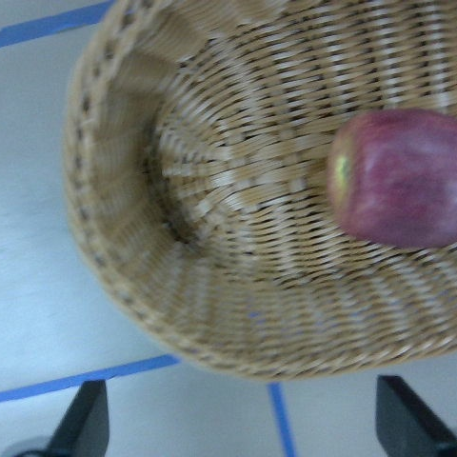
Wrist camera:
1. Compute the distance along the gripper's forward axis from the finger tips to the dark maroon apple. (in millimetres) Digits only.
60
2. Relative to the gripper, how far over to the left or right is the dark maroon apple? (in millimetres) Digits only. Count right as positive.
+84
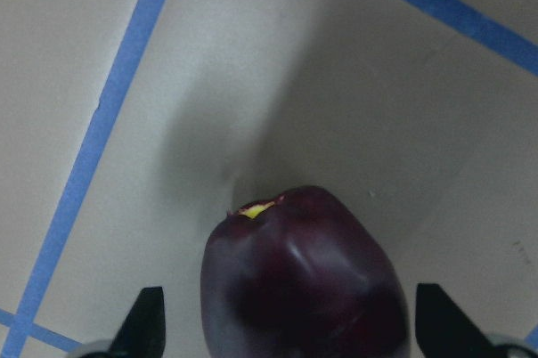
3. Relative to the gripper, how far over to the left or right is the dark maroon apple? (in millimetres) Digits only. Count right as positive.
+4
